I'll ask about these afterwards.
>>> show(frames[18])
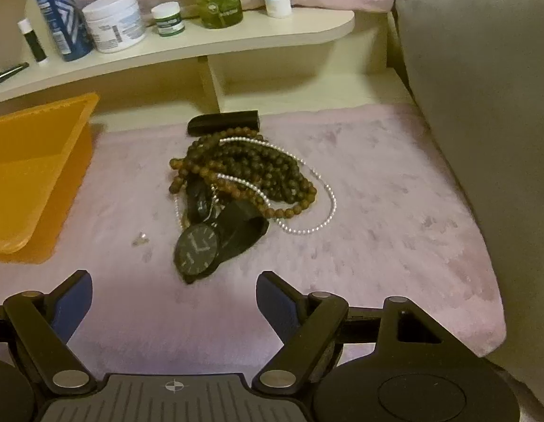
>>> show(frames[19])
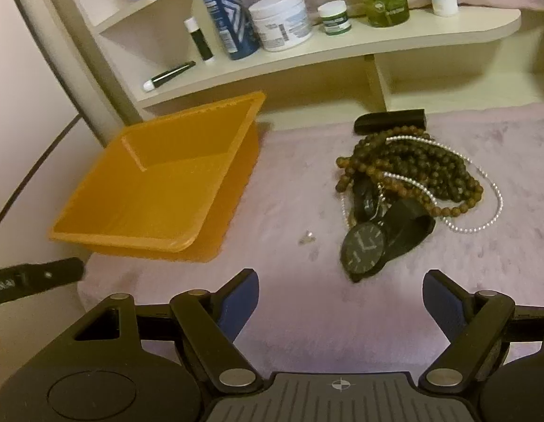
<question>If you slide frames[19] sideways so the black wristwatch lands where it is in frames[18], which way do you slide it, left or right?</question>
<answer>Left.</answer>
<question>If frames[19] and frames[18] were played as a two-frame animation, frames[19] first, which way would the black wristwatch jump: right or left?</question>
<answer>Left.</answer>
